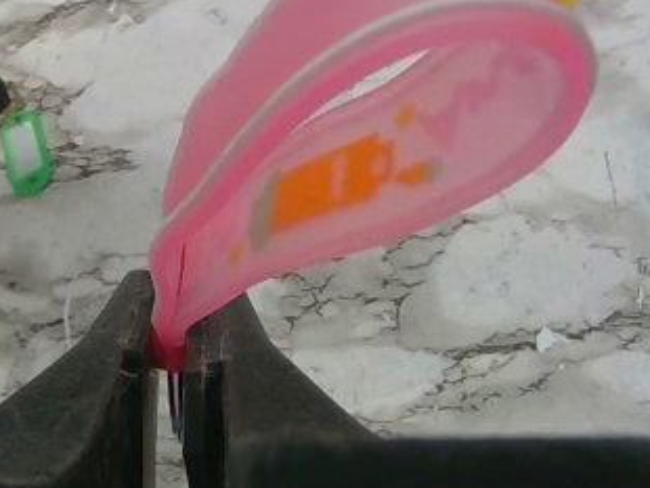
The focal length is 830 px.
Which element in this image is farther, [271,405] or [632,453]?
[271,405]

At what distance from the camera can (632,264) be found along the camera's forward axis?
30.1 centimetres

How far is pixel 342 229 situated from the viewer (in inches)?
5.04

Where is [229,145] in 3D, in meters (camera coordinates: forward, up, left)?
(0.124, 0.015, 0.015)

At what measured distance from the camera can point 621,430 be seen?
11.16 inches

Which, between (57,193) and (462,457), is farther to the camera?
(57,193)

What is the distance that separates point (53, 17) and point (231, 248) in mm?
334

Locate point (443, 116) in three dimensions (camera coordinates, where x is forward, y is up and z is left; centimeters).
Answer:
(12.6, 1.9, -1.7)

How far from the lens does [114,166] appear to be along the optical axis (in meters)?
0.371

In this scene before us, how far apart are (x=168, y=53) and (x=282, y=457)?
37.3 centimetres

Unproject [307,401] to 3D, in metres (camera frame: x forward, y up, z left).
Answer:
(0.089, -0.016, 0.002)

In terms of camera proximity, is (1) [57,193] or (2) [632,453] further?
(1) [57,193]

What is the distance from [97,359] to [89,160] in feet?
0.965

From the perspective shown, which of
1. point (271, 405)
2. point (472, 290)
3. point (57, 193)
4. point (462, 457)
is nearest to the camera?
point (462, 457)

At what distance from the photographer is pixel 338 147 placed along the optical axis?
0.132 m

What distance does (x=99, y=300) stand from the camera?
0.349 m

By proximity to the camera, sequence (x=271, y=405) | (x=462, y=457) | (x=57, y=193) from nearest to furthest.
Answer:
(x=462, y=457)
(x=271, y=405)
(x=57, y=193)

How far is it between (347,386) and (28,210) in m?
0.174

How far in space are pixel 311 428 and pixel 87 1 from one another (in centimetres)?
38.3

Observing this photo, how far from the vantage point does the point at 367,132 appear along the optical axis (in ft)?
0.430

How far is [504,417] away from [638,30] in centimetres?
15.8

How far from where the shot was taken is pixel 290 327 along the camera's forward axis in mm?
323

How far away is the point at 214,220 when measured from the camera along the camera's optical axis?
5.25 inches
